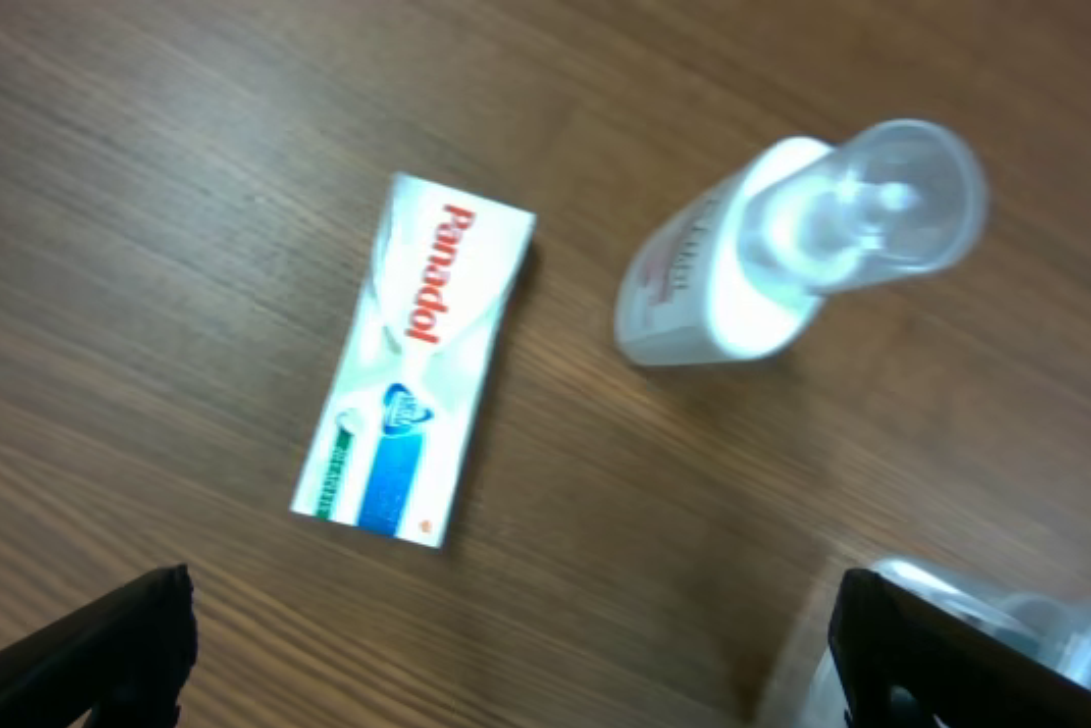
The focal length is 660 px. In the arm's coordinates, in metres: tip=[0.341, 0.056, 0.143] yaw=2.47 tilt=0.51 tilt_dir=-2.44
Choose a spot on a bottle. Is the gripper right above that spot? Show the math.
Bottle: pixel (845, 217)
Spot straight below the gripper: (469, 473)
Gap right in the image ≈ 0.066 m
Gap up in the image ≈ 0.064 m
Image right, in the arm's axes = (cos(yaw), sin(yaw)) = (cos(2.47), sin(2.47)) = (-0.783, 0.622)
Image up, in the arm's axes = (-sin(yaw), cos(yaw)) = (-0.622, -0.783)
Move = gap right · image right + gap up · image up = 0.066 · (-0.783, 0.622) + 0.064 · (-0.622, -0.783) = (-0.091, -0.009) m
Goal = tip + move = (0.341, 0.056) + (-0.091, -0.009) = (0.250, 0.047) m
Distance to move = √((-0.091)² + (-0.009)²) = 0.091 m
Lined up (within 0.02 m)? 0.091 ≥ 0.02, so no
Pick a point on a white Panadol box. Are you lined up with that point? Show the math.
White Panadol box: pixel (382, 468)
Spot straight below the gripper: (469, 473)
Gap right in the image ≈ -0.029 m
Gap up in the image ≈ 0.005 m
Image right, in the arm's axes = (cos(yaw), sin(yaw)) = (cos(2.47), sin(2.47)) = (-0.783, 0.622)
Image up, in the arm's axes = (-sin(yaw), cos(yaw)) = (-0.622, -0.783)
Move = gap right · image right + gap up · image up = -0.029 · (-0.783, 0.622) + 0.005 · (-0.622, -0.783) = (0.020, -0.022) m
Goal = tip + move = (0.341, 0.056) + (0.020, -0.022) = (0.361, 0.034) m
Distance to move = √(0.020² + (-0.022)²) = 0.030 m
Lined up (within 0.02 m)? 0.030 ≥ 0.02, so no
